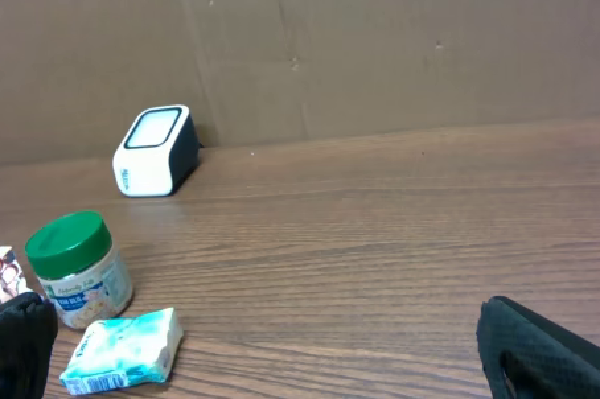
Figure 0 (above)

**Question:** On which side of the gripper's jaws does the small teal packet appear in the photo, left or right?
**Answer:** left

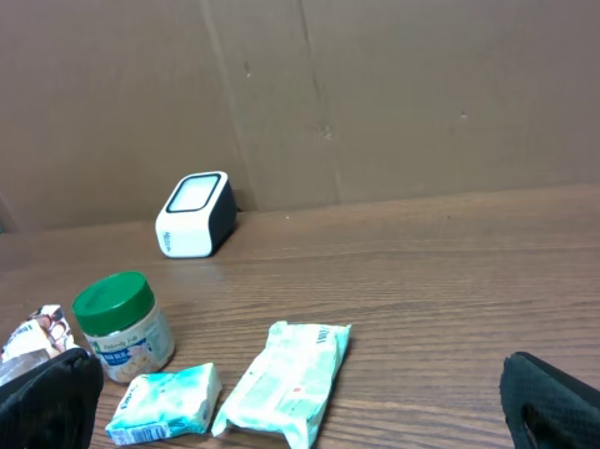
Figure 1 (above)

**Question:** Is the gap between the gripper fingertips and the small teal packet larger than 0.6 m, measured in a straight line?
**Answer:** no

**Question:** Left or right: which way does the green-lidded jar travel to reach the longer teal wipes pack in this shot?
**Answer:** right

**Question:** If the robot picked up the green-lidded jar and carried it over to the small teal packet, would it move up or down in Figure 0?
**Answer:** down

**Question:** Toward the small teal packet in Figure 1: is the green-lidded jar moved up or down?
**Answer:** down

